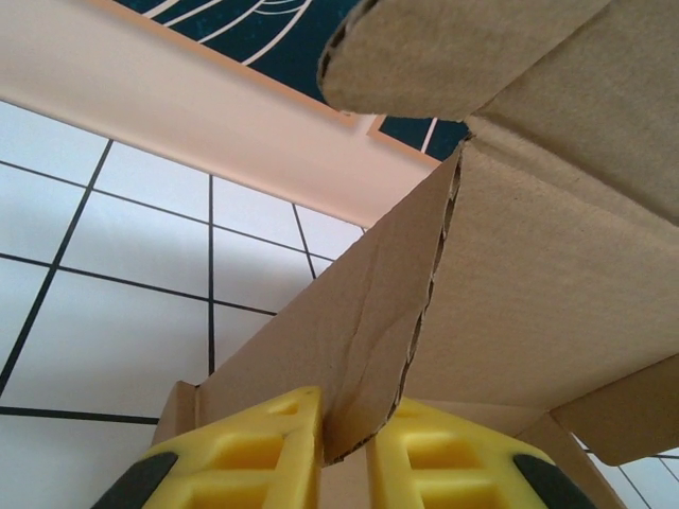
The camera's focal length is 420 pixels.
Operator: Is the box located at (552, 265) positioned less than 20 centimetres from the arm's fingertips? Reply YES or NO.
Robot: YES.
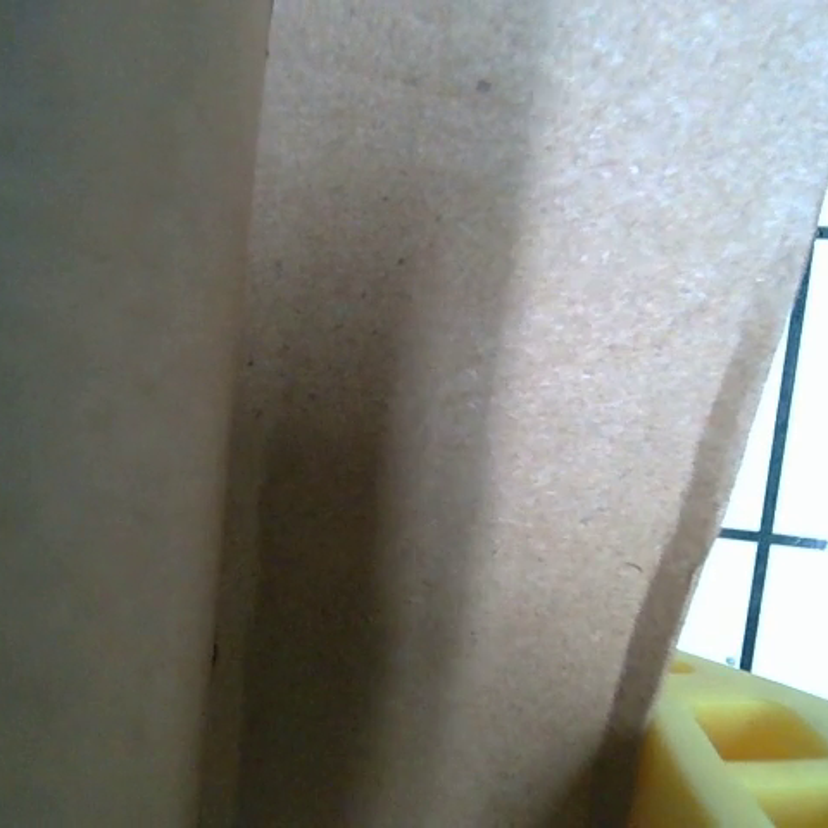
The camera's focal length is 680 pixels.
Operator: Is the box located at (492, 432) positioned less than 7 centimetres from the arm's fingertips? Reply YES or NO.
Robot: YES.
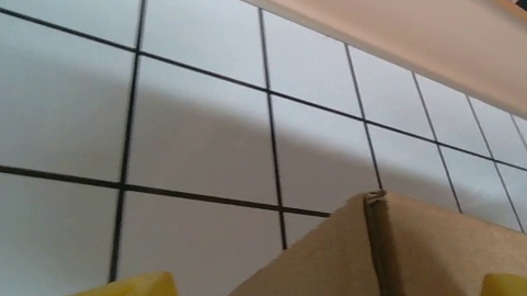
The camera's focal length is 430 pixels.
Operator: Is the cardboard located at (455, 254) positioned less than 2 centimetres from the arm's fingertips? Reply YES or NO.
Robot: NO.
